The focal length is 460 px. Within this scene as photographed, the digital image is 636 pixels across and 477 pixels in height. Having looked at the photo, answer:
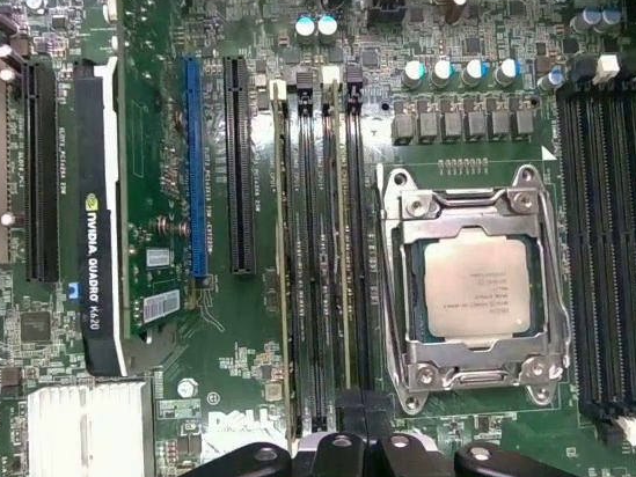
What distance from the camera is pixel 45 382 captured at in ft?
0.629

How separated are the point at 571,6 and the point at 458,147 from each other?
8.5 centimetres

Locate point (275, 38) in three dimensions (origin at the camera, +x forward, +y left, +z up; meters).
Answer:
(0.198, 0.018, 0.087)

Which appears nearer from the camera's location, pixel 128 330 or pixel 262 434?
pixel 128 330

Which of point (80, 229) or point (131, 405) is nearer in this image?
point (80, 229)

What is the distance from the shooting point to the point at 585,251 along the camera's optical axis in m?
0.192

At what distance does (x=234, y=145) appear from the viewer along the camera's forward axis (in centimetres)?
19.2

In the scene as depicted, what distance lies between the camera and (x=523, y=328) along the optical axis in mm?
187

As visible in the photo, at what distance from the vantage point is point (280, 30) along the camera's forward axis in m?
0.198

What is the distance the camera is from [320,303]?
0.192 meters

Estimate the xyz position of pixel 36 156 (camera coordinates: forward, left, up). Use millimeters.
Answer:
(188, 114, 33)

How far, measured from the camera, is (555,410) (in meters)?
0.192

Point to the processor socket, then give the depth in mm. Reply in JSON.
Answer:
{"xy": [480, 285], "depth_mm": 187}

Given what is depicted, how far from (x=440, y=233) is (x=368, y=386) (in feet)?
0.229

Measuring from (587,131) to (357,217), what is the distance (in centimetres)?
10.7

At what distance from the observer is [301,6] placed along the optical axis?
0.653 feet

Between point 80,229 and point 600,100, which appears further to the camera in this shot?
point 600,100

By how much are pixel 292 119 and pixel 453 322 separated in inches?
4.24
